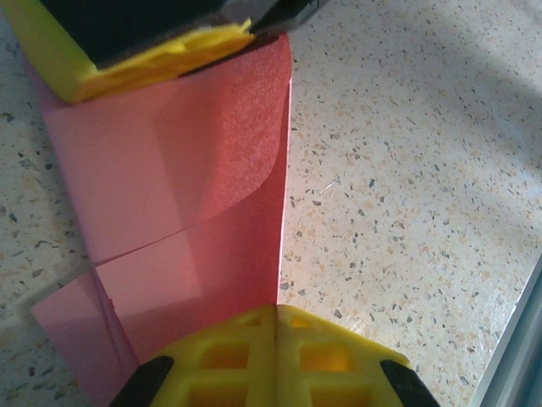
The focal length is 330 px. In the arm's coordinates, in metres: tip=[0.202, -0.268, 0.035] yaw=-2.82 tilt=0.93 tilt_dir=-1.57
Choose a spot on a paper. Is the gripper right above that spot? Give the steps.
Paper: at (174, 165)
Going straight down, the gripper lands at: (247, 327)
Gap right in the picture ≈ -0.032 m
Gap up in the picture ≈ 0.049 m
Picture right, in the arm's axes = (cos(yaw), sin(yaw)) = (cos(-2.82), sin(-2.82)) = (-0.949, -0.316)
Picture up, in the arm's axes = (-sin(yaw), cos(yaw)) = (0.316, -0.949)
Move = gap right × picture right + gap up × picture up = -0.032 × (-0.949, -0.316) + 0.049 × (0.316, -0.949) = (0.046, -0.036) m
Target = tip + move = (0.202, -0.268) + (0.046, -0.036) = (0.248, -0.304) m
Length of the move = √(0.046² + (-0.036)²) = 0.058 m
Lined up (within 0.02 m)? 0.058 ≥ 0.02, so no
